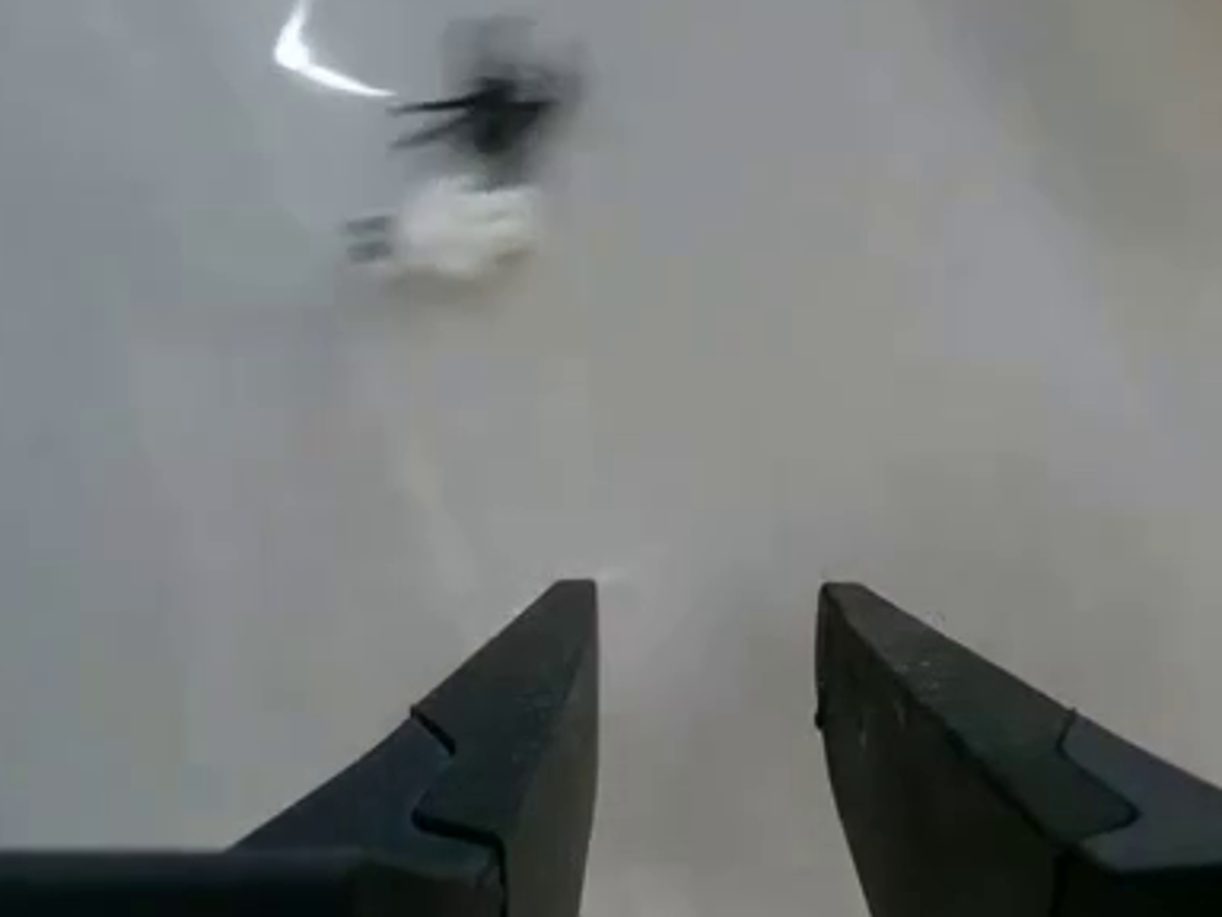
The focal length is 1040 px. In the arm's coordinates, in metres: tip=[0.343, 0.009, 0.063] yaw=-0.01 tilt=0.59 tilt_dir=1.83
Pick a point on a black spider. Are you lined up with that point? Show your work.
Black spider: pixel (507, 106)
Where the gripper would land: (767, 663)
Error right in the image ~ -0.047 m
Error up in the image ~ 0.103 m
Image right, in the arm's axes = (cos(yaw), sin(yaw)) = (cos(-0.01), sin(-0.01)) = (1.000, -0.010)
Image up, in the arm's axes = (-sin(yaw), cos(yaw)) = (0.010, 1.000)
Move = error right * image right + error up * image up = -0.047 * (1.000, -0.010) + 0.103 * (0.010, 1.000) = (-0.046, 0.103) m
Goal = tip + move = (0.343, 0.009) + (-0.046, 0.103) = (0.297, 0.112) m
Length of the move = sqrt((-0.046)**2 + 0.103**2) = 0.113 m
Lined up (within 0.02 m)? 0.113 >= 0.02, so no
